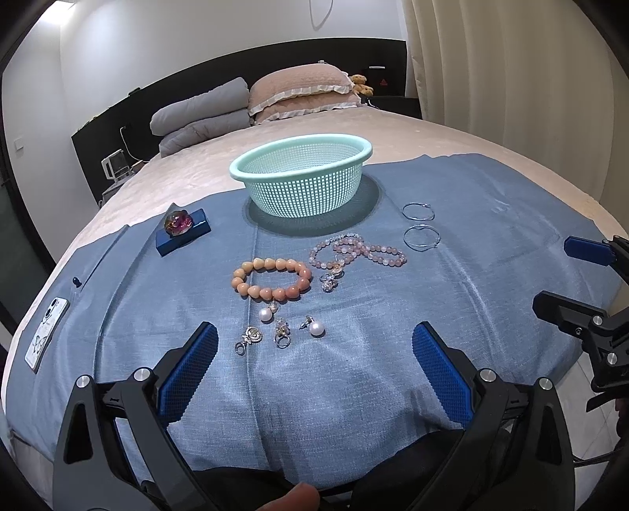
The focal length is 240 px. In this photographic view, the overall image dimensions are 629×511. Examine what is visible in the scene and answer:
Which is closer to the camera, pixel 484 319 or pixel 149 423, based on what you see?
pixel 149 423

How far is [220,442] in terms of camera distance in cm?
12.9

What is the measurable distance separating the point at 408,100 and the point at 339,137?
5.188ft

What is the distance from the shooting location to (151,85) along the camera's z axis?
1.167 meters

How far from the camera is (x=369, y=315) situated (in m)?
0.193

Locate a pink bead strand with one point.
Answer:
(355,252)

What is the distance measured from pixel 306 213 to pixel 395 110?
1709 millimetres

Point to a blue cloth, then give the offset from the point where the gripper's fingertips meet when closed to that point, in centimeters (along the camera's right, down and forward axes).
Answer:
(491, 275), offset (17.9, -1.5, 6.7)

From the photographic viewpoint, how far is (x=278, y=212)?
314 millimetres

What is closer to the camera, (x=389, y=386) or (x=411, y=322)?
(x=389, y=386)

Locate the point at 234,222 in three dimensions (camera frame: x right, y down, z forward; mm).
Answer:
(-119, -50, 345)

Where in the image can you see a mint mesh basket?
(300, 175)

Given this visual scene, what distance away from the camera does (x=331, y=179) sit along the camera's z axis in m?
0.274

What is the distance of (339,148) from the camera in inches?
15.12

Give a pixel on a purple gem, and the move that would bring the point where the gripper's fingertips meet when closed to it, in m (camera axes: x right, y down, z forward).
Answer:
(181, 230), offset (-0.189, -0.071, 0.178)

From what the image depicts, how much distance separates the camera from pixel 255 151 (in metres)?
0.377

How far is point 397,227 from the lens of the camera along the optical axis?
280 millimetres

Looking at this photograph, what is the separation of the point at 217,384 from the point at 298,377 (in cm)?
6.6

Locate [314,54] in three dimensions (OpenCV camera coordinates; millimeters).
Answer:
(0, -1491, 1337)

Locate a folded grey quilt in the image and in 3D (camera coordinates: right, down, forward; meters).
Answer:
[199,114], at (-0.666, -0.819, 1.119)

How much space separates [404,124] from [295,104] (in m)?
0.802

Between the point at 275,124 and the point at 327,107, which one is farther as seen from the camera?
the point at 327,107

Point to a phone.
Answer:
[46,333]
